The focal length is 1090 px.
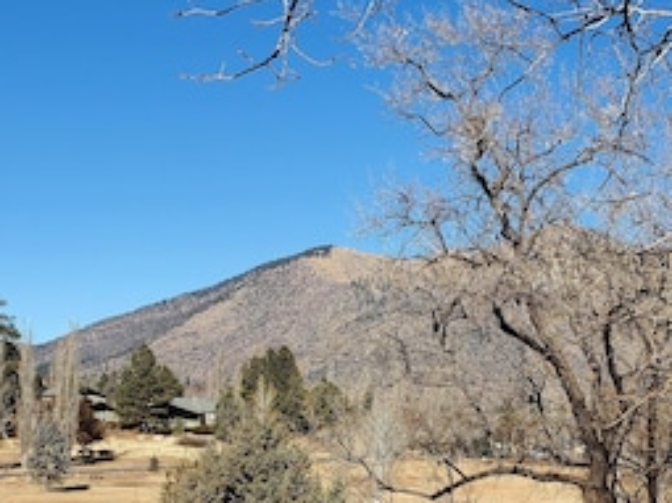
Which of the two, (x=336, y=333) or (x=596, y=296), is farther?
(x=336, y=333)

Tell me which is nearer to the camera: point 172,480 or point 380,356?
point 172,480

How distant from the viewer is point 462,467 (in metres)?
15.4

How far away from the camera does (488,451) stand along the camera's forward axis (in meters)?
14.3

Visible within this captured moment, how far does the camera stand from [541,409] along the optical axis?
13.7m

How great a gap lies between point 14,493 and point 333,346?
4874 cm

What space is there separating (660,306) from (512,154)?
9048 mm

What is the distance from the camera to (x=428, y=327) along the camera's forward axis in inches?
560

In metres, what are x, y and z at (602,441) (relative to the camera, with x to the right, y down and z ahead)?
(3.03, 2.17, 12.10)

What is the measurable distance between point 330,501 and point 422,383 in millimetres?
3755

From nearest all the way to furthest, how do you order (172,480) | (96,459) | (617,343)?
(172,480) < (617,343) < (96,459)

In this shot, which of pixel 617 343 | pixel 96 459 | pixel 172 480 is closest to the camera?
pixel 172 480

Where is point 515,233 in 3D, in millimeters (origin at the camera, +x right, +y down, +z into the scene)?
(2166, -222, 13008)

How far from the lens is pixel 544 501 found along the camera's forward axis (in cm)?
3314

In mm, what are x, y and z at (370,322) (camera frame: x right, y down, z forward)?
(472, 951, 14536)

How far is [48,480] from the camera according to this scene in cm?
6279

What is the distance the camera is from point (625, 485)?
15.2 meters

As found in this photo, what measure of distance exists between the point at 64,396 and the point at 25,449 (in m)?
9.73

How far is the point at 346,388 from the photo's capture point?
58.5 ft

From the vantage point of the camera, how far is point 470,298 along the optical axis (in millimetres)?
13315

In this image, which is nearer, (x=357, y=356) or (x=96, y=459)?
(x=357, y=356)

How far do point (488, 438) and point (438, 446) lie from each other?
2.45 feet

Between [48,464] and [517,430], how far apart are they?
51665mm
